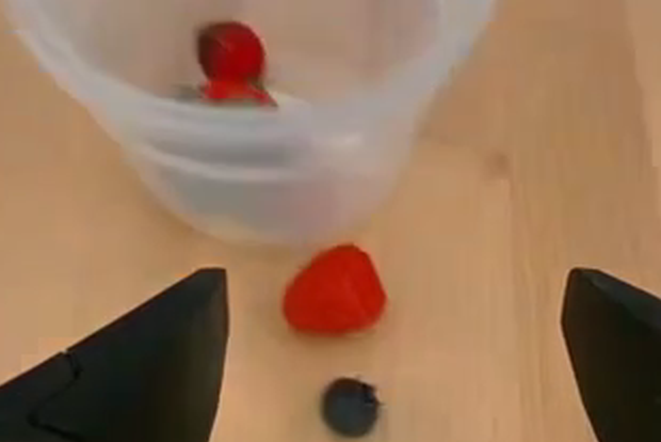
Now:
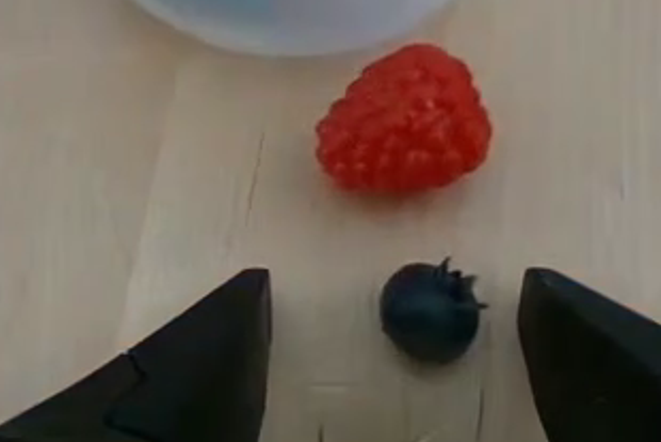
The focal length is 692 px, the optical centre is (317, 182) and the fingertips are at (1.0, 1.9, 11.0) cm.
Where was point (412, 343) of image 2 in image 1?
[337, 425]
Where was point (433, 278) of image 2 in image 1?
[350, 387]
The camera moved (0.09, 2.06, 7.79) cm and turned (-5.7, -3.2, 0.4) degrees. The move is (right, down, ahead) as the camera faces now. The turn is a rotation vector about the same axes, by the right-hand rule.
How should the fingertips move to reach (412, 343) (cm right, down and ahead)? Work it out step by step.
Same point in image 1: (337, 425)
Lens distortion: small
Without the rotation = (337, 425) rotated by (5.7, 3.2, -0.4) degrees = (376, 350)
Parallax in x = 376 − 412 = -36 px
Pixels from centre = 376 − 317 = 59 px
Depth = (focal length × move right − pixels from centre × move ahead) ÷ parallax = (692 × 0.09 − 59 × 7.79) ÷ (-36) = (62.28 − 459.61) ÷ (-36) = -397.33 ÷ (-36) = 11.0 cm
Right of the camera = (x − centre x) × depth ÷ focal length = (412 − 317) × 11.0 ÷ 692 = 1.5 cm
Down from the camera = (y − centre y) × depth ÷ focal length = (343 − 182) × 11.0 ÷ 692 = 2.6 cm
From the fingertips = (right, down, depth) − fingertips = (1.5, 2.6, 11.0) − (1.0, 1.9, 11.0) = (0.5, 0.7, 0.0) cm
Between the fingers? yes
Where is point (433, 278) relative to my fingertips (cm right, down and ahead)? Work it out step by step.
Same point in image 1: (350, 387)
Lens distortion: small
Without the rotation = (350, 387) rotated by (5.7, 3.2, -0.4) degrees = (389, 314)
Parallax in x = 389 − 433 = -44 px
Pixels from centre = 389 − 317 = 72 px
Depth = (focal length × move right − pixels from centre × move ahead) ÷ parallax = (692 × 0.09 − 72 × 7.79) ÷ (-44) = (62.28 − 560.88) ÷ (-44) = -498.6 ÷ (-44) = 11.3 cm
Right of the camera = (x − centre x) × depth ÷ focal length = (433 − 317) × 11.3 ÷ 692 = 1.9 cm
Down from the camera = (y − centre y) × depth ÷ focal length = (278 − 182) × 11.3 ÷ 692 = 1.6 cm
From the fingertips = (right, down, depth) − fingertips = (1.9, 1.6, 11.3) − (1.0, 1.9, 11.0) = (0.9, -0.3, 0.3) cm
Between the fingers? yes
